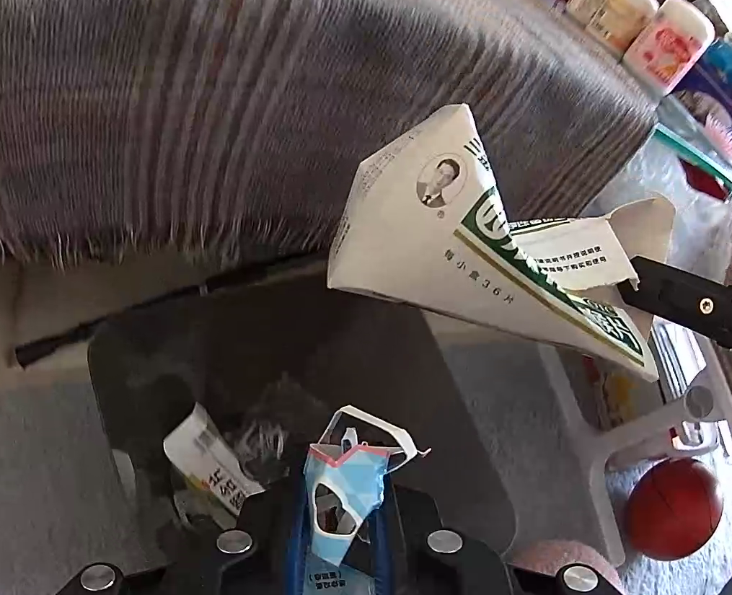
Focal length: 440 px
(1) Kindly provide the distance between pixel (402,353) and pixel (417,549). Measure in cm.
Solution: around 18.5 centimetres
(2) From the camera's point of view, which is nearer: pixel (417,549) or pixel (126,161)?
Solution: pixel (417,549)
(3) Guess how far pixel (402,353) is from the lens. Measure in cm.
Solution: around 25.6 centimetres
(4) Pixel (295,76) to pixel (388,203), how far (cm)?
Solution: around 9.4 centimetres
(5) How far away from the viewer does pixel (295,76) sit (cm)?
Solution: around 16.4 centimetres
(6) Pixel (10,97) is how far from the camera (cm)?
Solution: around 11.6 centimetres
(7) depth check: pixel (121,536) vs pixel (388,203), which is farther
Solution: pixel (121,536)
